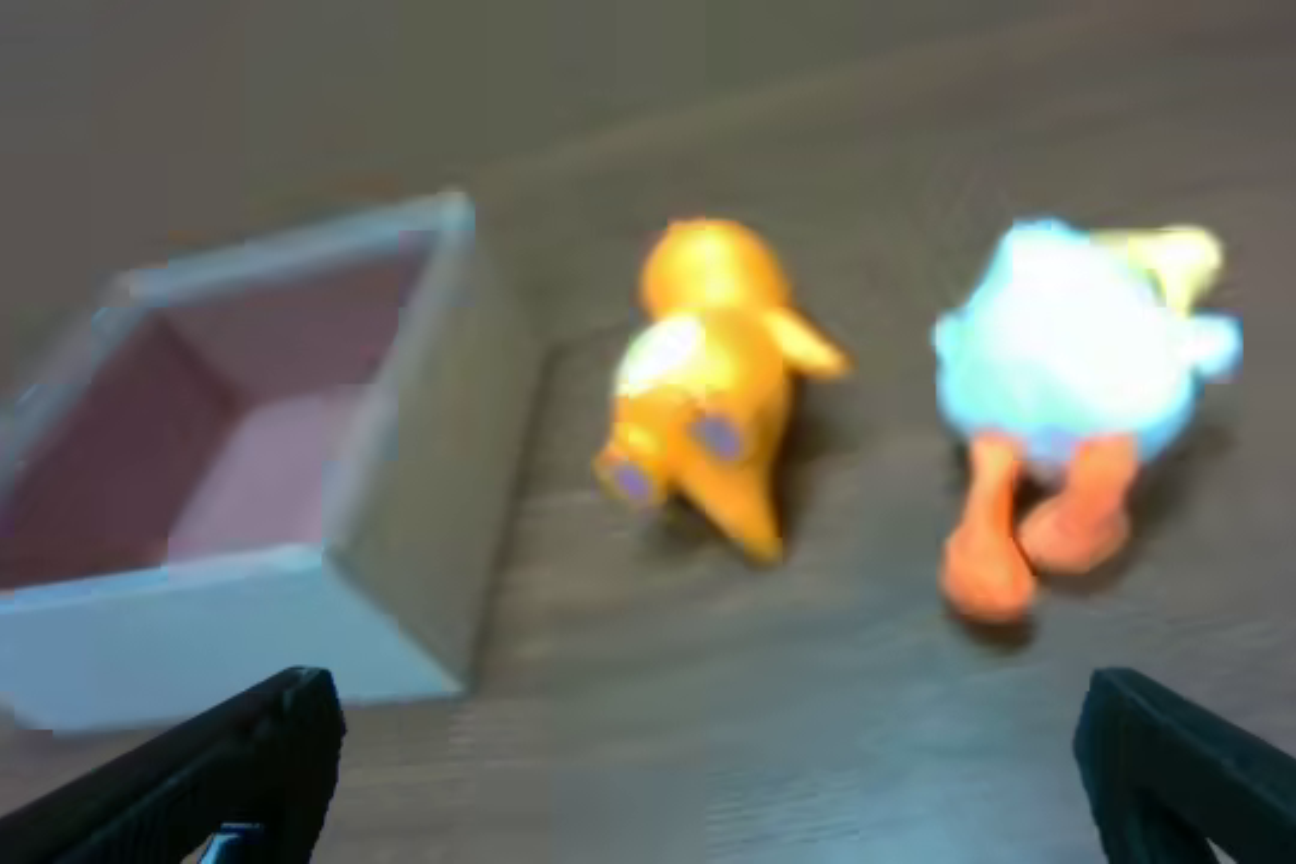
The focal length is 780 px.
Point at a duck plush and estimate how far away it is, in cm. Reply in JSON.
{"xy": [1081, 351], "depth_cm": 22.9}
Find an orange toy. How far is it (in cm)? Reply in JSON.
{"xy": [702, 380], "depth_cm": 25.9}
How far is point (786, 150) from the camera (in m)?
0.49
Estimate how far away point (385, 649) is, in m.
0.26
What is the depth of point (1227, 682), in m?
0.22
